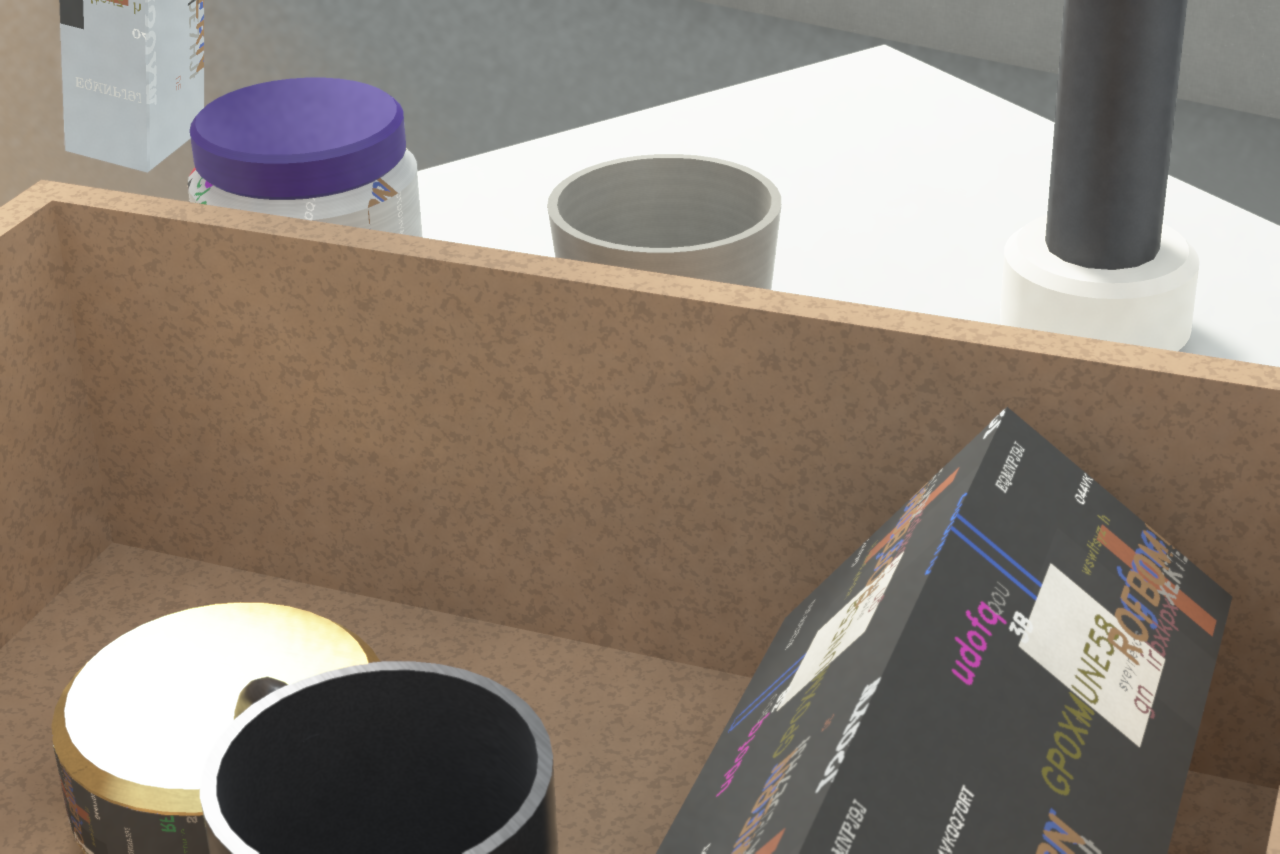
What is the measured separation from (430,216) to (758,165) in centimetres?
14.3

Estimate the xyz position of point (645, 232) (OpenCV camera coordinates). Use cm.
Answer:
(0.2, -6.1, 67.6)

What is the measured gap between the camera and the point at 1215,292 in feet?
2.659

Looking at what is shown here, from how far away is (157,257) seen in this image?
2.008 feet

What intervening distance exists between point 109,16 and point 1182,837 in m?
0.487

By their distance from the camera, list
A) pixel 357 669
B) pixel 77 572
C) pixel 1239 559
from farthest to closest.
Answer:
pixel 77 572 > pixel 1239 559 > pixel 357 669

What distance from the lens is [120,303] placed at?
0.626 metres

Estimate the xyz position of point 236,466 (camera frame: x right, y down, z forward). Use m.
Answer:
(-0.120, 0.012, 0.640)

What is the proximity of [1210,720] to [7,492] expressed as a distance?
1.112 feet

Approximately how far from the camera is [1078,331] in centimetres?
75.0

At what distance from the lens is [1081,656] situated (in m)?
0.461

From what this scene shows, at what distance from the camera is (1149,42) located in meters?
0.710

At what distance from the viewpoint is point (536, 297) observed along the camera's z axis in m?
0.571

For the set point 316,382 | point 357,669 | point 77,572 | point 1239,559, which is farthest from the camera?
point 77,572

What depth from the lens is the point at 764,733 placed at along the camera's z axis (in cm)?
47.8

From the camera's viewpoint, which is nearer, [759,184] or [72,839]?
[72,839]

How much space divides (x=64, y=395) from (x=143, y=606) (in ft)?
0.219

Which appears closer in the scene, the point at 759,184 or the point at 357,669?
the point at 357,669

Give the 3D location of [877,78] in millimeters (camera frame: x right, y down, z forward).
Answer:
(110, -162, 1003)

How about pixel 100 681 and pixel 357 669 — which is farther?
pixel 100 681

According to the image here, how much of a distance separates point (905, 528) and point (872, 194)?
15.92 inches

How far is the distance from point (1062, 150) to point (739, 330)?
23.4 centimetres

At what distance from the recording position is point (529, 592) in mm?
623
